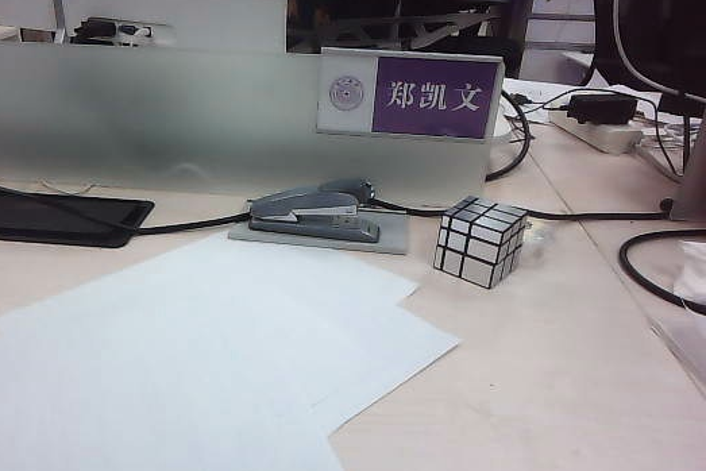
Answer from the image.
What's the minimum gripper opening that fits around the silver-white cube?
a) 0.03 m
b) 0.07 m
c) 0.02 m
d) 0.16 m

b

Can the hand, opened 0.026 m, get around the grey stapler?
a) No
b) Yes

a

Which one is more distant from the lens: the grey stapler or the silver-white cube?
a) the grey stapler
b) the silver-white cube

a

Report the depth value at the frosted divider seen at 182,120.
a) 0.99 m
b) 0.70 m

b

